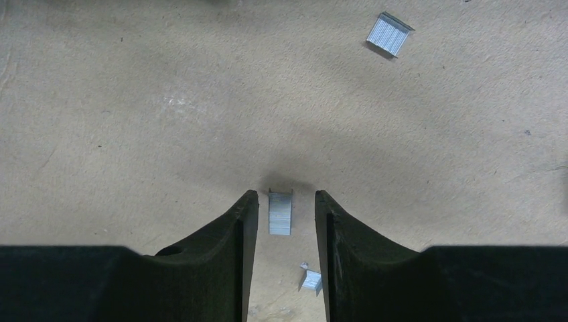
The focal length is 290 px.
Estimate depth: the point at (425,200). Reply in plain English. It's 15.8 centimetres away.
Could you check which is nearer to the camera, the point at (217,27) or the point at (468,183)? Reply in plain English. The point at (217,27) is the nearer one.
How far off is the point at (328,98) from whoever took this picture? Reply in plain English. Close to 13.7 centimetres.
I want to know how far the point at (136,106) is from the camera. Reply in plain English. I'd estimate 14.3 centimetres.
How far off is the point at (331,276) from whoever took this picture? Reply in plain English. The depth is 8.6 centimetres.
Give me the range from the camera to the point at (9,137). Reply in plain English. About 15.4 centimetres from the camera.
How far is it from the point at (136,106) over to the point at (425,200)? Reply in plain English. approx 15.9 centimetres
